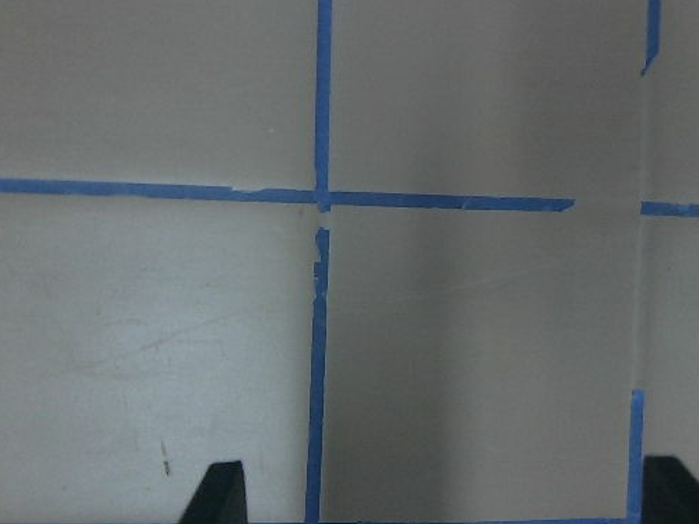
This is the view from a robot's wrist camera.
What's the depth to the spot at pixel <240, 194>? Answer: 45.7 centimeters
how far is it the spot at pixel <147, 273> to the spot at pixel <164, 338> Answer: 4.6 centimeters
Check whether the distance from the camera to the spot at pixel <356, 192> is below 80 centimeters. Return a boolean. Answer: true
